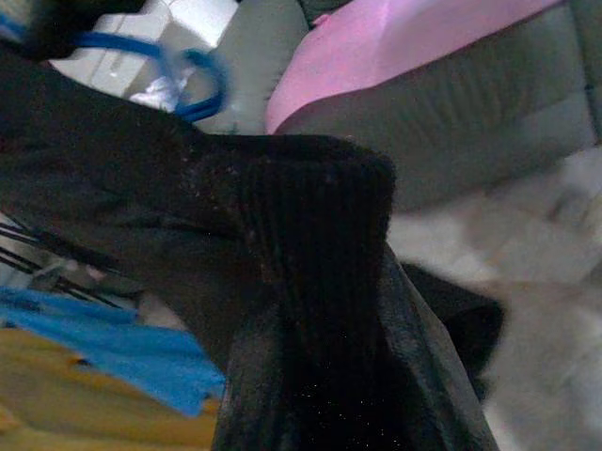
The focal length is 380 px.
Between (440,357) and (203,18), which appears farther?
(203,18)

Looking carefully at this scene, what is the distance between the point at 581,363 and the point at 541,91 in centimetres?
44.9

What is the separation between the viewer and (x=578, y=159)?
2.658 feet

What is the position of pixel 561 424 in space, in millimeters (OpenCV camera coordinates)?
(412, 321, 605)

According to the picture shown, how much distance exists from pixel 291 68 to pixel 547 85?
50.5 centimetres

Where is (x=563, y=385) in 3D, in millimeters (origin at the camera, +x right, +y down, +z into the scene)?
(431, 268, 626)

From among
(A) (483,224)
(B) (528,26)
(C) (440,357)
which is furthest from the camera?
(A) (483,224)

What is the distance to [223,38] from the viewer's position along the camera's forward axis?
0.948m

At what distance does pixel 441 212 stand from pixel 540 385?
1.413 ft

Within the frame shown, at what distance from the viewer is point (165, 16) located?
0.826 metres

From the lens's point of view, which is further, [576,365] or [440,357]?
[576,365]

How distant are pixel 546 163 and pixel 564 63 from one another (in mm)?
320

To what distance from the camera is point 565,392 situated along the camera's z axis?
621mm

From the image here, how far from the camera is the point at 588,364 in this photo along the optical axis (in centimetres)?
61.9

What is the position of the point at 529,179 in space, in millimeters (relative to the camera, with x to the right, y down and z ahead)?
(507, -99, 851)

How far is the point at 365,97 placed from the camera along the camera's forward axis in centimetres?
64.0

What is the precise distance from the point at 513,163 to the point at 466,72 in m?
0.328

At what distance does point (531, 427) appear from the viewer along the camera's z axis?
2.056ft

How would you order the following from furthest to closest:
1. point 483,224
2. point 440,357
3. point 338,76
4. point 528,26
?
point 483,224 → point 338,76 → point 528,26 → point 440,357

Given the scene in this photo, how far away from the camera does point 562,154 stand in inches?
31.42

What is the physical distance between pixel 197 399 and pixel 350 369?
1.861 ft

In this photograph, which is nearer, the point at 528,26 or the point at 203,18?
the point at 528,26

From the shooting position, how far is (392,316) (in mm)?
64
